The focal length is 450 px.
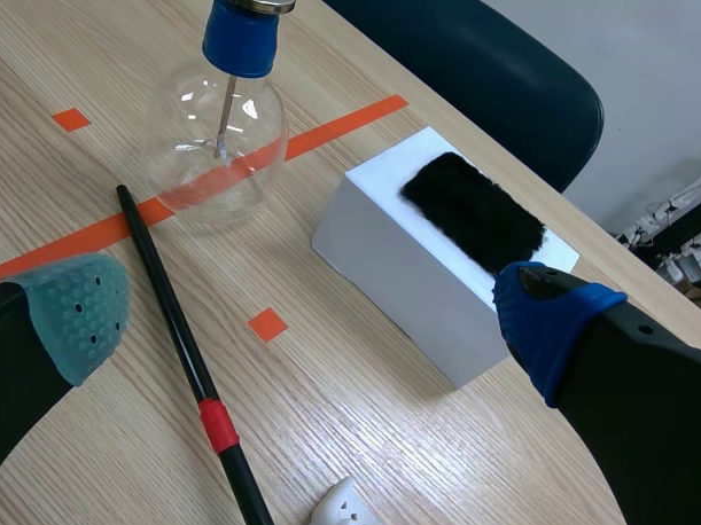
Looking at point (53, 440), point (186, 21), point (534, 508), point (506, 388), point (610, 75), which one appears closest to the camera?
point (53, 440)

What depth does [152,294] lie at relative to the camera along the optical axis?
0.282 metres

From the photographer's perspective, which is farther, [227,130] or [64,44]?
[64,44]

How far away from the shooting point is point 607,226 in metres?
1.797

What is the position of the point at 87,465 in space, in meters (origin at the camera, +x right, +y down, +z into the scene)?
(-0.130, 0.101, 0.220)

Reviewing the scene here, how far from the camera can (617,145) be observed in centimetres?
143.0

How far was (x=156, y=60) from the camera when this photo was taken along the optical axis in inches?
16.05

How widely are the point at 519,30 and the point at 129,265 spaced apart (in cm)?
58.2

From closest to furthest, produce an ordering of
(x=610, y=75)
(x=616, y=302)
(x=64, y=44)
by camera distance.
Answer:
(x=616, y=302), (x=64, y=44), (x=610, y=75)

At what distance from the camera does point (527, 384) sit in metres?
0.353

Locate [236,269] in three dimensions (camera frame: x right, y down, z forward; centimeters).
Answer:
(-8.0, 0.5, 31.5)

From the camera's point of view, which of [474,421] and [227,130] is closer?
[227,130]

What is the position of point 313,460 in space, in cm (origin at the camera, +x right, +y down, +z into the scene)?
(-2.2, 11.6, 26.1)

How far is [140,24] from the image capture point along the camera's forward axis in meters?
0.428

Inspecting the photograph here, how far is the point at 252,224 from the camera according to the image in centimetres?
34.4

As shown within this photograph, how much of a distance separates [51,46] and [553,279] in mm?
441

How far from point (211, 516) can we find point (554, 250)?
0.899ft

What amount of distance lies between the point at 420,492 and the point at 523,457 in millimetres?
89

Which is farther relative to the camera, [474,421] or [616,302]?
[474,421]

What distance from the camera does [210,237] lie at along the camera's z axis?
322mm

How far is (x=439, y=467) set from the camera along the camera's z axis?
11.31 inches

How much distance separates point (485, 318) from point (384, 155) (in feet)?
0.432

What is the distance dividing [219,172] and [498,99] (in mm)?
445
